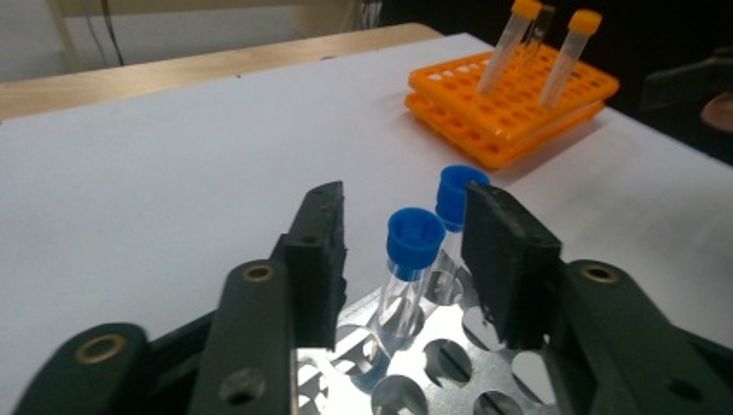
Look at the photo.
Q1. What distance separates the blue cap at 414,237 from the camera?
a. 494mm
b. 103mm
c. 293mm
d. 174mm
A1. b

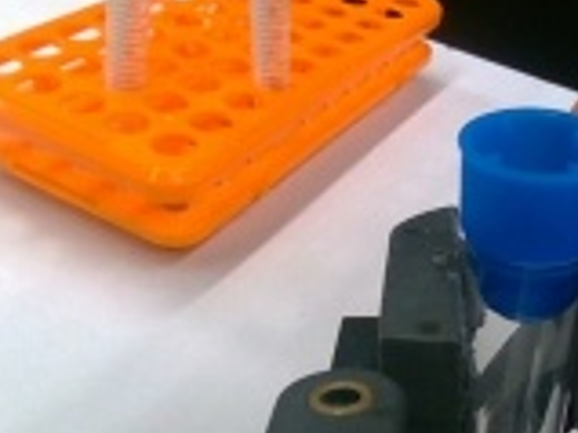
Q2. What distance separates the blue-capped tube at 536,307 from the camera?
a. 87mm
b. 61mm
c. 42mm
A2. a

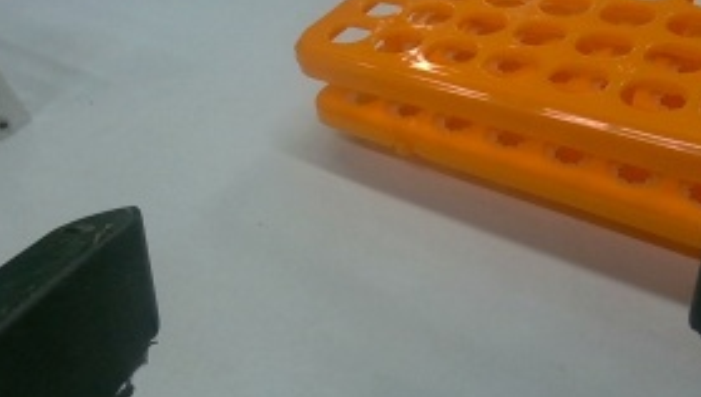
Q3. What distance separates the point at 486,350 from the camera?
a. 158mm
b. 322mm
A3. a

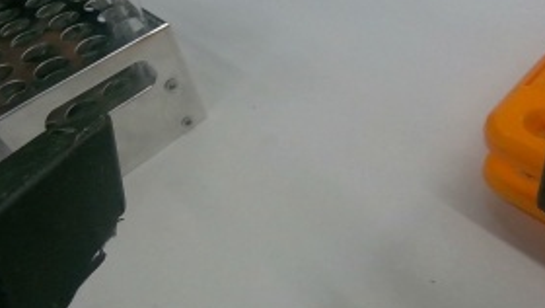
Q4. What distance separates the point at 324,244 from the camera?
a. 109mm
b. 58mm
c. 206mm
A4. c

